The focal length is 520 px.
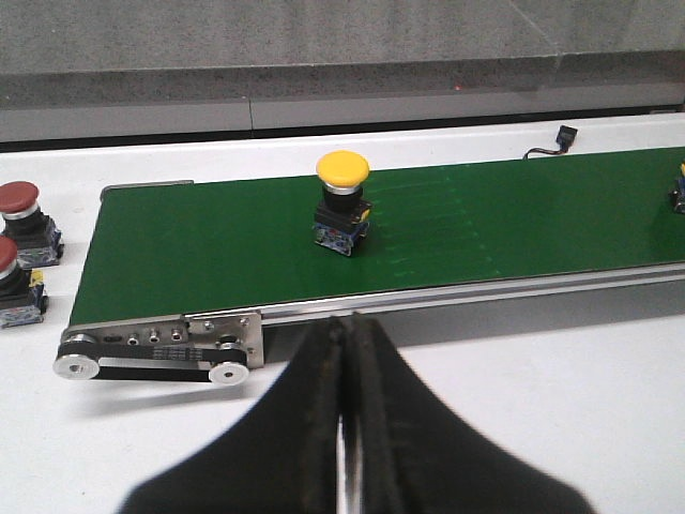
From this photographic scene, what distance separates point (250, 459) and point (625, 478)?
1.258 ft

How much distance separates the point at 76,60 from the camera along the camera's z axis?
57.4 cm

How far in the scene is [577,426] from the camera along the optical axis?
1.268 feet

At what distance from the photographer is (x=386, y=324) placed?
0.450 meters

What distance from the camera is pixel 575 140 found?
668mm

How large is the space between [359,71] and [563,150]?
0.270m

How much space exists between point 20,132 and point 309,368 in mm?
639

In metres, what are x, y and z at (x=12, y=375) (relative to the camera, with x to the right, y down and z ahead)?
(-0.251, 0.108, 0.401)

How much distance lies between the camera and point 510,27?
686 mm

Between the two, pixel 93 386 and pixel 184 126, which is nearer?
pixel 93 386

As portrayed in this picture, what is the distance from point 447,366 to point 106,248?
28.3 cm

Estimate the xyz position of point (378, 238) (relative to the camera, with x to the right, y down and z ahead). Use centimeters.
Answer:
(2.8, 0.4, 42.4)

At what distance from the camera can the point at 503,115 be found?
69.2 centimetres

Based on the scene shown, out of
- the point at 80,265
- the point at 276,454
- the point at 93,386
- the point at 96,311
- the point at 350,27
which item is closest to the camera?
the point at 276,454

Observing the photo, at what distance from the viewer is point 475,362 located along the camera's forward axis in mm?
425

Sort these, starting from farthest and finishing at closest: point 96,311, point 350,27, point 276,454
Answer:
point 350,27 → point 96,311 → point 276,454

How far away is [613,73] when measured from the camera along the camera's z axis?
0.660 meters

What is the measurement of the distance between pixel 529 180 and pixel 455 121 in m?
0.223

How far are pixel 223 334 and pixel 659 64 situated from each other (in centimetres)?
62.7

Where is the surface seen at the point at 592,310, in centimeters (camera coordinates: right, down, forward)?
(22.0, 6.8, 46.7)

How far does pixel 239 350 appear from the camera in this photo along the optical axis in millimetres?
375

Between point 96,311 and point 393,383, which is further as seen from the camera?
point 96,311

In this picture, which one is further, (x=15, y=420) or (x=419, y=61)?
(x=419, y=61)
